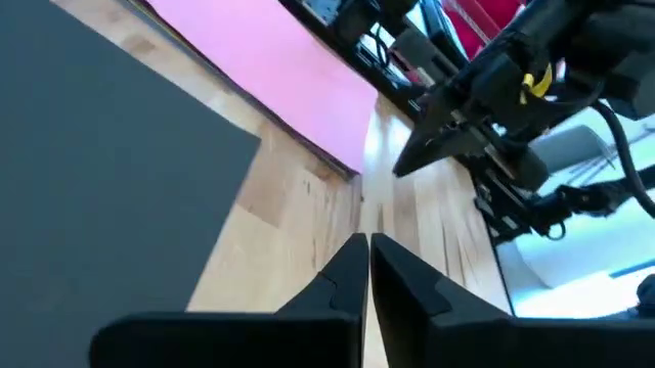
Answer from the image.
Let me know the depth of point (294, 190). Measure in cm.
29.5
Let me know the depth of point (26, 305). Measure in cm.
14.0
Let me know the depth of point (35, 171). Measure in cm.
16.9
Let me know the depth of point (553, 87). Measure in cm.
28.2
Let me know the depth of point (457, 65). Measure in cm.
82.5
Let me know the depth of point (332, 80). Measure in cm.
45.3
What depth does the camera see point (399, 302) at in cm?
6.7
